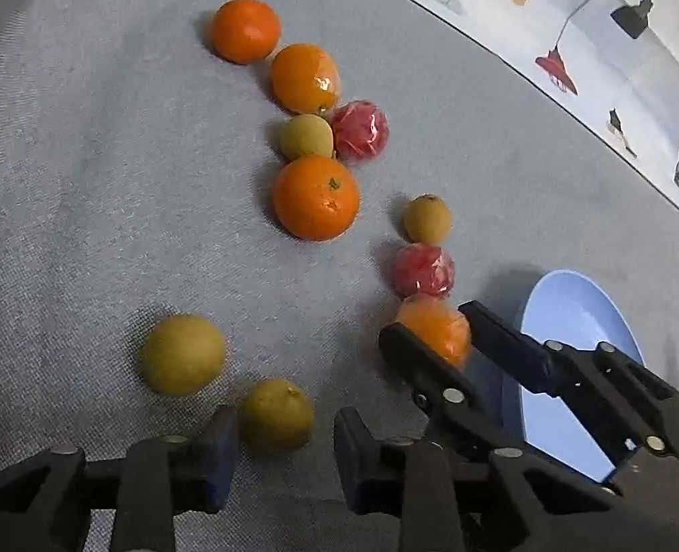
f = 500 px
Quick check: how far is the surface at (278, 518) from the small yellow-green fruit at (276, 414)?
The surface at (278, 518) and the small yellow-green fruit at (276, 414) sit about 47 mm from each other.
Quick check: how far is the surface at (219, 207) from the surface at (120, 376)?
The surface at (219, 207) and the surface at (120, 376) sit about 85 mm from each other.
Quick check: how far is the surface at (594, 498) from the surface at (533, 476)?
The surface at (594, 498) and the surface at (533, 476) sit about 15 mm from each other.
